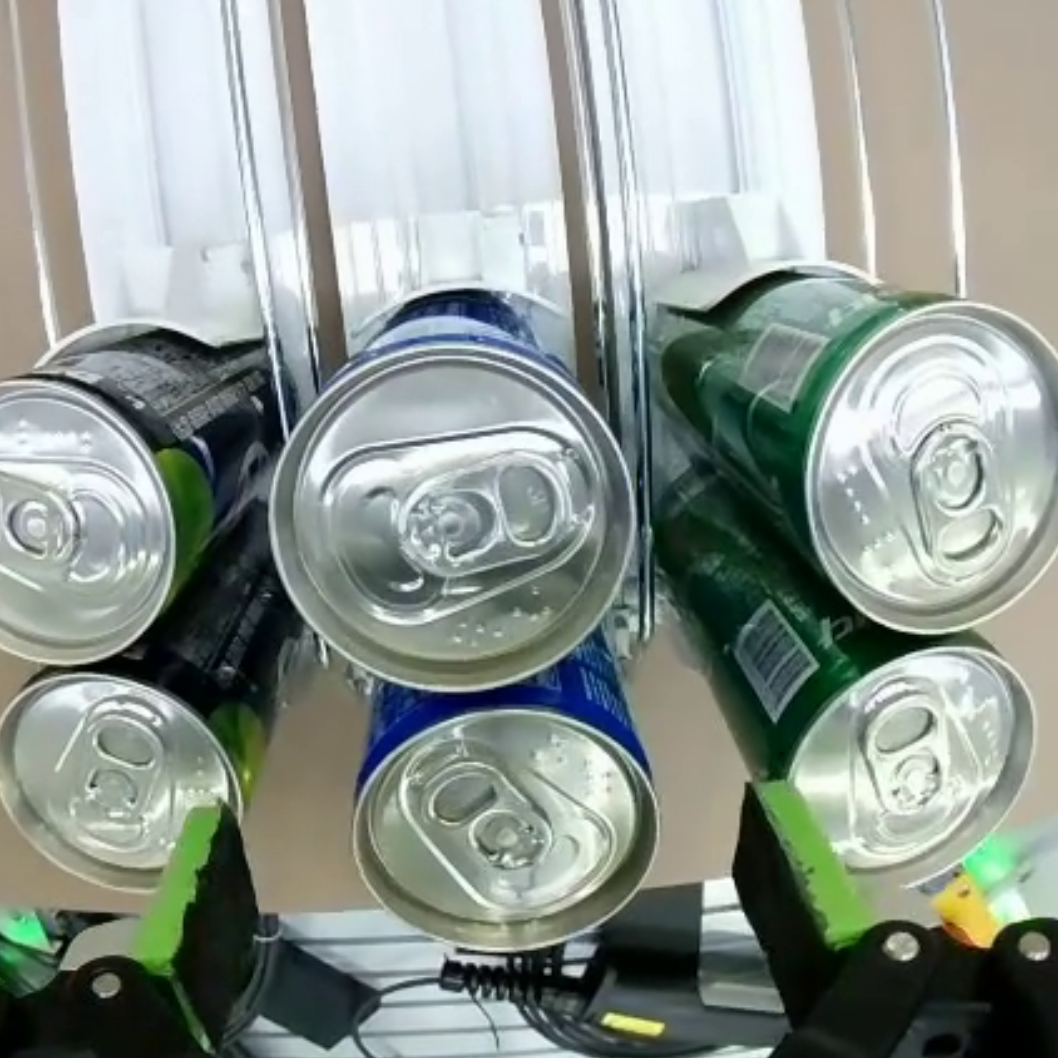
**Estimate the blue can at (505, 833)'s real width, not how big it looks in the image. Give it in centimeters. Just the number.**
5.0

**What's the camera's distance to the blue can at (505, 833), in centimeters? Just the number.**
14.5

